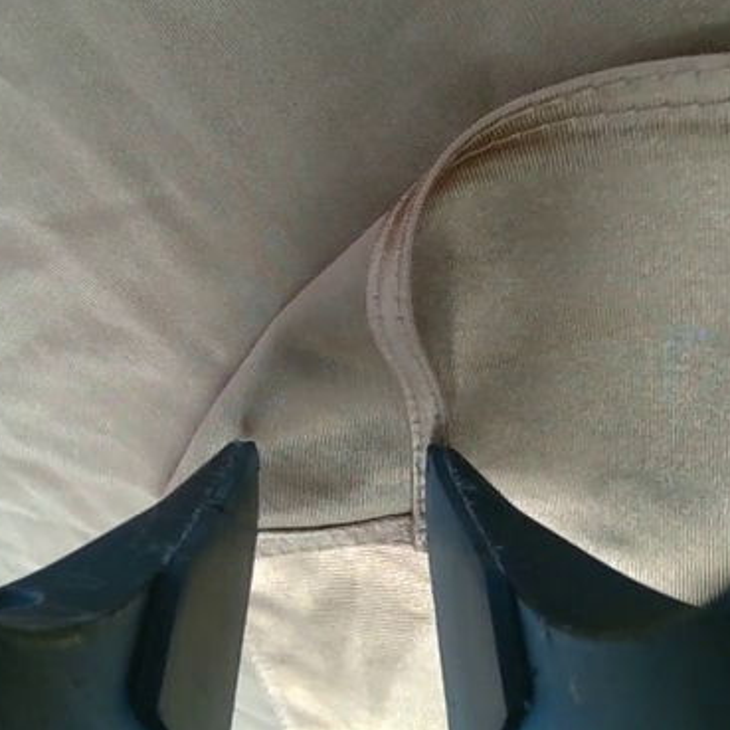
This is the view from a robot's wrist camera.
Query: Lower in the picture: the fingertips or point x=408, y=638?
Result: Point x=408, y=638 is lower in the picture.
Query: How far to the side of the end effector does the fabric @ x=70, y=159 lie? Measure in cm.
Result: Roughly 5.1 centimeters to the left.
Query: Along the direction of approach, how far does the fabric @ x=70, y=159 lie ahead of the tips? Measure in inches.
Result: Approximately 1.6 inches.
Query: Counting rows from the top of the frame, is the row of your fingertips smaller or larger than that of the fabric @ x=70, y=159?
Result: The row number is larger for the fingertips.
